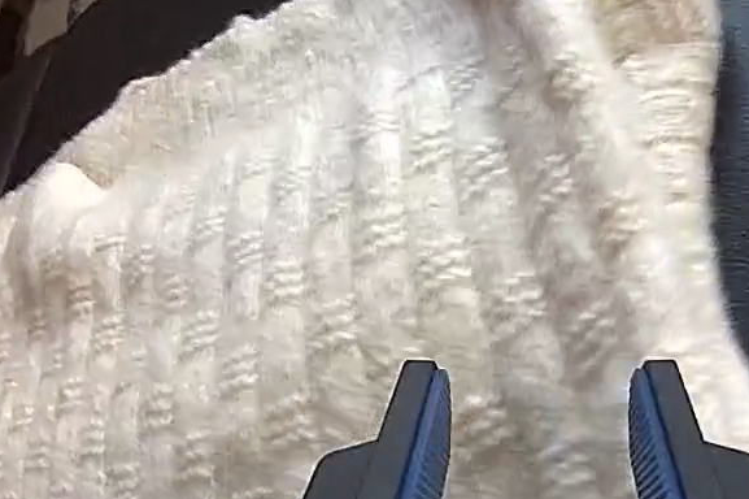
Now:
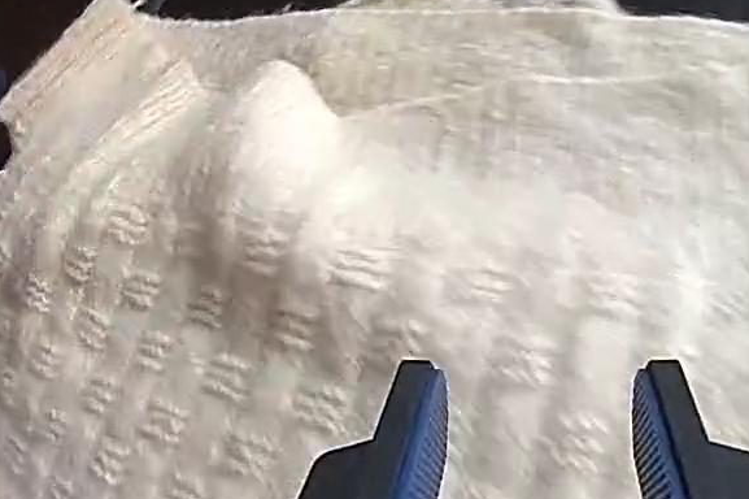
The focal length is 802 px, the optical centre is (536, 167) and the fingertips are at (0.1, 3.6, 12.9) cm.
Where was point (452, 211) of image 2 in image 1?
[165, 182]
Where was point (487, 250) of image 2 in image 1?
[185, 186]
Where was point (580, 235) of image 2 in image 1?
[240, 148]
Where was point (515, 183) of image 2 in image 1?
[204, 150]
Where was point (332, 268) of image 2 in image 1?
[93, 243]
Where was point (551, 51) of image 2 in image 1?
[217, 67]
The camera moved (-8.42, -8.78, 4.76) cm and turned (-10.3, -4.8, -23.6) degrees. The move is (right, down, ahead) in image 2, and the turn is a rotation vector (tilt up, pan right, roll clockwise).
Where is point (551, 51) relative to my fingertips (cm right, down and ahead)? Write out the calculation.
Match in image 1: (217, 67)
Lens distortion: too large to triangulate
Depth ~ 26.0 cm
Right of the camera = (x - centre x) * depth / focal length = (551 - 536) * 26.0 / 802 = 0.5 cm
Down from the camera = (y - centre y) * depth / focal length = (51 - 167) * 26.0 / 802 = -3.8 cm
Offset = (right, down, depth) - fingertips = (0.5, -3.8, 26.0) - (0.1, 3.6, 12.9) = (0.4, -7.4, 13.1) cm
Between the fingers? no
